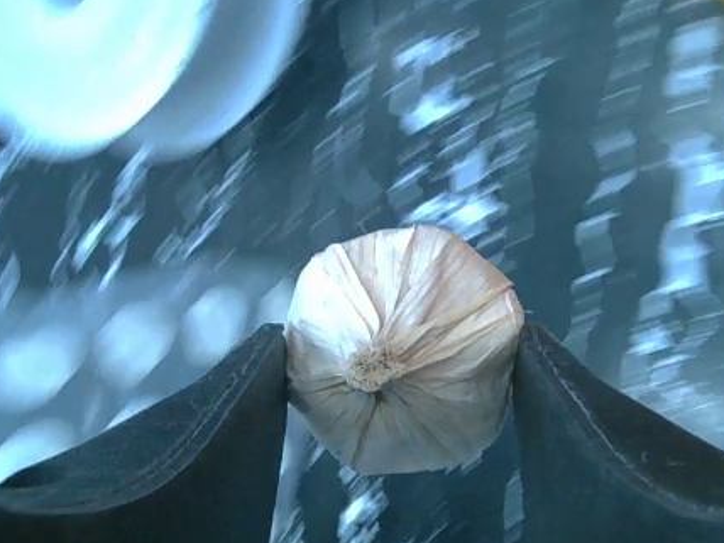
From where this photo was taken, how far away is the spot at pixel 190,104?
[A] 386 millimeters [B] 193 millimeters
A

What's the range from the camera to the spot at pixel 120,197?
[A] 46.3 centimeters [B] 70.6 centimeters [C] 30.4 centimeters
A

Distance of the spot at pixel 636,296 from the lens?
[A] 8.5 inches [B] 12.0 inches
B

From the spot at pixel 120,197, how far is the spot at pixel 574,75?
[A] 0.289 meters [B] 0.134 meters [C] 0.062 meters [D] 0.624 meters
A

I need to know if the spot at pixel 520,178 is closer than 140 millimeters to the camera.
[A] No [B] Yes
A

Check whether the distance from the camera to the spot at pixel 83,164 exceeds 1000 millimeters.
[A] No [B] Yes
A

